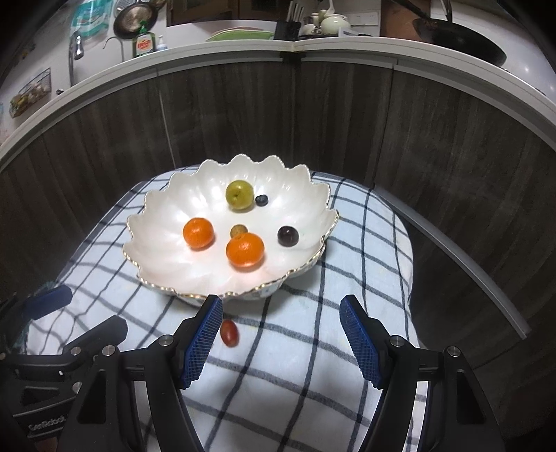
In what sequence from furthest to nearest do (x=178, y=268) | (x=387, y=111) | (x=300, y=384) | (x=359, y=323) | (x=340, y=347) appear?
1. (x=387, y=111)
2. (x=178, y=268)
3. (x=340, y=347)
4. (x=300, y=384)
5. (x=359, y=323)

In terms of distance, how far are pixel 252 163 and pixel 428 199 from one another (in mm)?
386

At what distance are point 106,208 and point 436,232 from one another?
0.943 meters

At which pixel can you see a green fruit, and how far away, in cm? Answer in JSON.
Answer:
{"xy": [239, 195], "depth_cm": 32.7}

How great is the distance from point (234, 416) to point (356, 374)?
0.123 m

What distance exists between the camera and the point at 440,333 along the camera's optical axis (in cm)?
44.8

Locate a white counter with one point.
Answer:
(209, 52)

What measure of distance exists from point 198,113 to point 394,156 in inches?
21.86

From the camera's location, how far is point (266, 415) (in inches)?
5.77

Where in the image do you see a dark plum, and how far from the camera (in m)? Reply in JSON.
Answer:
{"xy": [287, 235], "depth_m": 0.281}

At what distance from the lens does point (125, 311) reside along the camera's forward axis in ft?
0.711

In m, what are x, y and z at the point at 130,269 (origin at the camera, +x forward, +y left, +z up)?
(0.266, 0.230, -0.046)

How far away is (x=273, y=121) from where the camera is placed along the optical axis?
0.674 meters

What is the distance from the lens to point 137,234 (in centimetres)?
24.7

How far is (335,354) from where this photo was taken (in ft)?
0.617

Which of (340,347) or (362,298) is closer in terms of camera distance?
(340,347)

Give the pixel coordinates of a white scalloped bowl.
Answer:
[153,275]

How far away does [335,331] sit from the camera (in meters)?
0.207

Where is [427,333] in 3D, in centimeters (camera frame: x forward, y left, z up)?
(49.6, -44.7, -28.9)

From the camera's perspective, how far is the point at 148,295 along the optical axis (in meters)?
0.239

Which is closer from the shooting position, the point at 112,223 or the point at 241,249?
the point at 241,249
